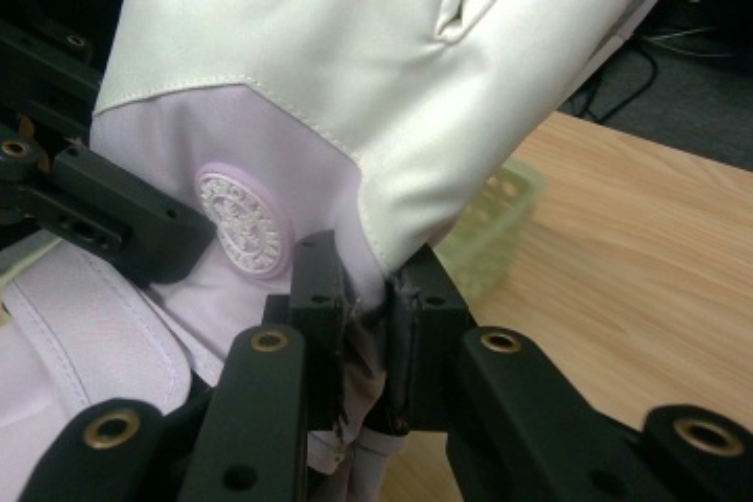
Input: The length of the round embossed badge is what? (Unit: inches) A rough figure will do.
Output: 1 in
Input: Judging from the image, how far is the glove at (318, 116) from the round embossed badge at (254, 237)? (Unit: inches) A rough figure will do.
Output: 1 in
